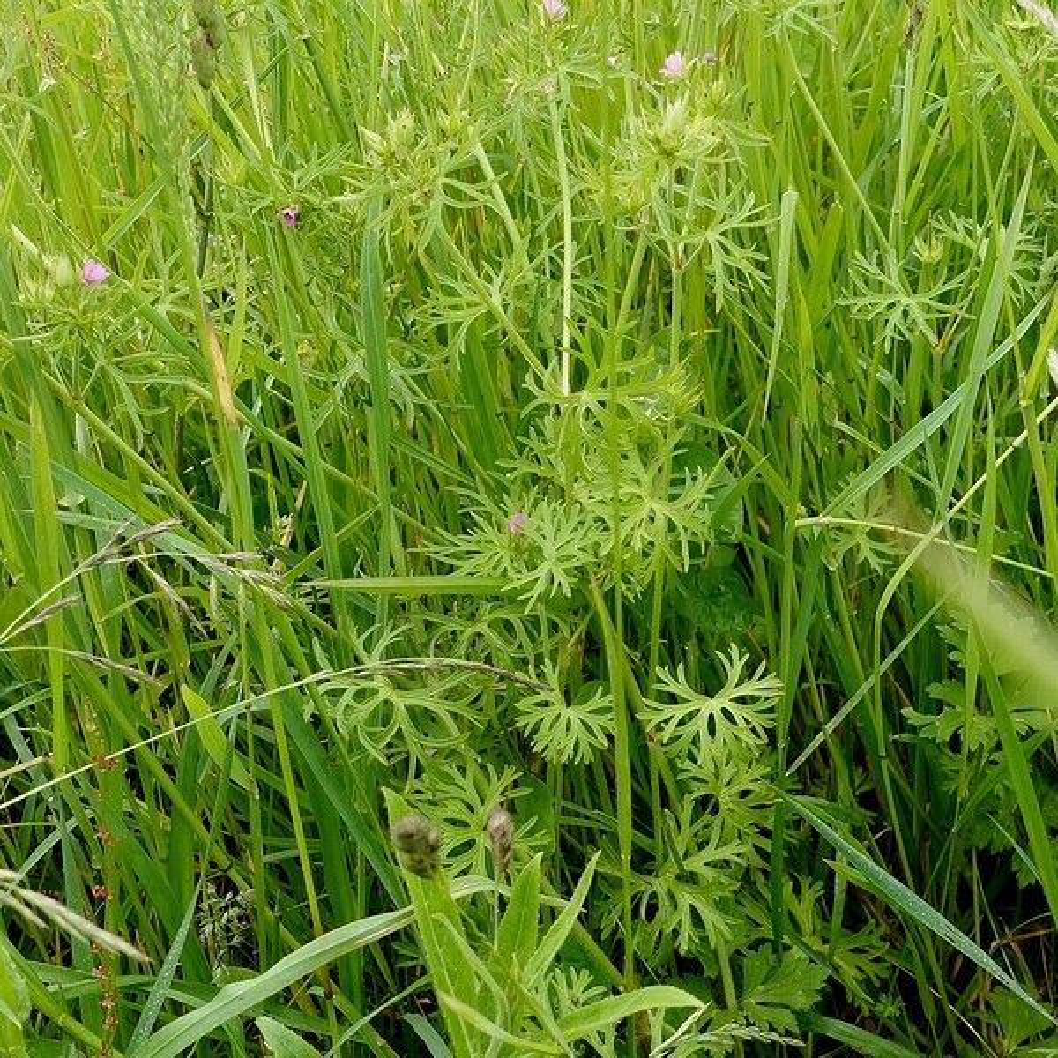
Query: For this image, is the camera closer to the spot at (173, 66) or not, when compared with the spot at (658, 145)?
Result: yes
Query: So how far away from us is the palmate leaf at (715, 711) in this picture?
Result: 30 in
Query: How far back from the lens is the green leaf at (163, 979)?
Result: 29 in
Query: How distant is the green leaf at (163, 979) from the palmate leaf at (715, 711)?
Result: 7 in
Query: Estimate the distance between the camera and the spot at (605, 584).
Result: 30 in
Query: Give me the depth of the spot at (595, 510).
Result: 30 in
